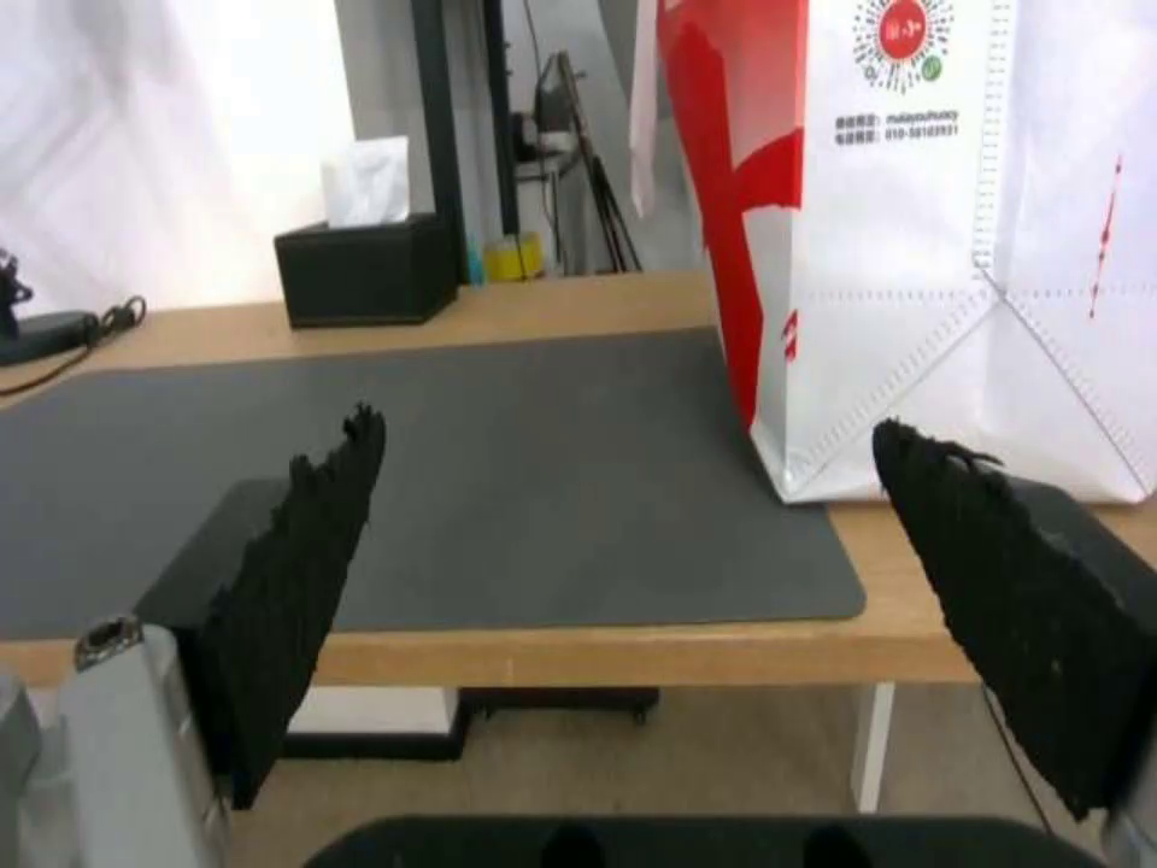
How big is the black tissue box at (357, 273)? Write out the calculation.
Real span ≈ 23.1 cm
Endpoints: (280, 281), (456, 264)
Span in pixels = √((456 − 280)² + (281 − 264)²) = 177 px
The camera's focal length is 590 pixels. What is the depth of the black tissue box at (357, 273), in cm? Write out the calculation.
Distance from the camera = focal length × real span / span in pixels = 590 × 23.1 / 177 = 77.0 cm
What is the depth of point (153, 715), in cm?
6.4
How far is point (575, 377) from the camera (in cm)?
57.2
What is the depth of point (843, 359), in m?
0.33
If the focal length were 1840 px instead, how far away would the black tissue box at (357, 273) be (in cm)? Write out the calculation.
Distance from the camera = focal length × real span / span in pixels = 1840 × 23.1 / 177 = 240.1 cm
